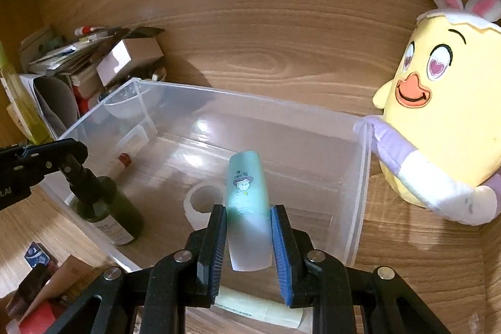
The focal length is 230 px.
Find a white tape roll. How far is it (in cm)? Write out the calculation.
Pixel: (207, 193)
Edges: (188, 221), (217, 181)
Size in the image = √((217 - 188)² + (221 - 181)²) = 49 px
Real size ≈ 3.9 cm
Depth = focal length × real size / size in the image = 230 × 3.9 / 49 = 18.3 cm
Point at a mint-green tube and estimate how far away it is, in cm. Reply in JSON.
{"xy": [246, 203], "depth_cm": 11.7}
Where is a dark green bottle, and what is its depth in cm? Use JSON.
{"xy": [99, 202], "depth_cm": 13.7}
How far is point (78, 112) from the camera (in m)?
0.281
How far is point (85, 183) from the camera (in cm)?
12.8
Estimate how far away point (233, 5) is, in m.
0.231
